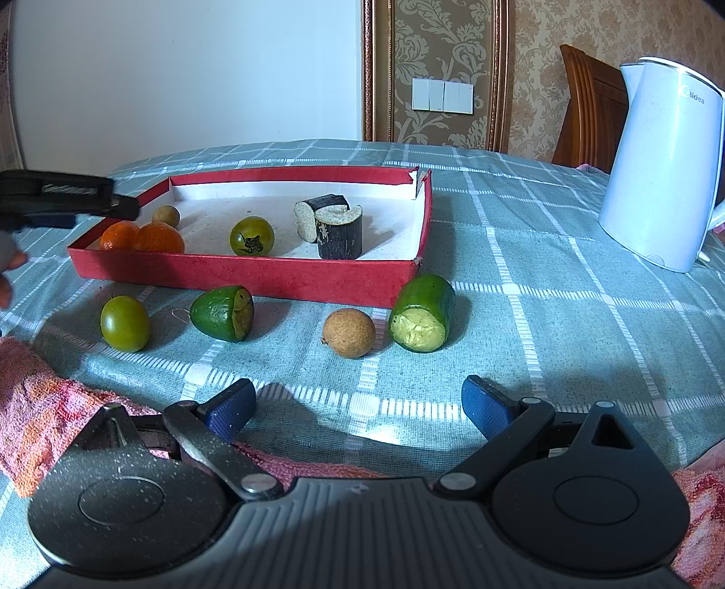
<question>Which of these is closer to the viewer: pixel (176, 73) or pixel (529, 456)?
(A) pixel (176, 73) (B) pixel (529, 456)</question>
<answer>B</answer>
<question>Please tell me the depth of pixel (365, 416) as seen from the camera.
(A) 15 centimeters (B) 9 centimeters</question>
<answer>A</answer>
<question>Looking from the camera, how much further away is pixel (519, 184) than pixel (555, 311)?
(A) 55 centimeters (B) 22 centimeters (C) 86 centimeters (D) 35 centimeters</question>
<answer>B</answer>
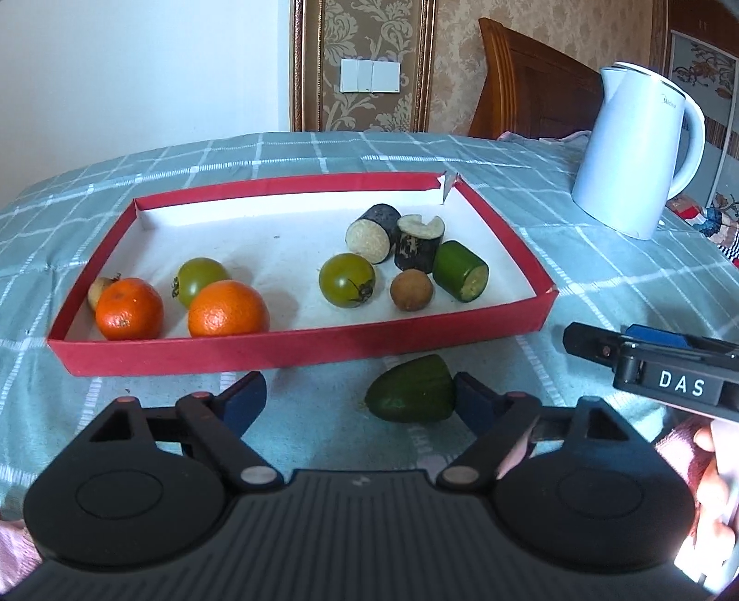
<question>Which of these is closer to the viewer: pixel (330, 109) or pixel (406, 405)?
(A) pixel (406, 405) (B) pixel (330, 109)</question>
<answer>A</answer>
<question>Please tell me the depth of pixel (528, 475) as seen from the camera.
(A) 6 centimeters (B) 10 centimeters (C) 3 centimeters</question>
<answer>A</answer>
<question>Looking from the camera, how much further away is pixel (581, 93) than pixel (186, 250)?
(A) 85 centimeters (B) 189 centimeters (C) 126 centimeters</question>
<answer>A</answer>
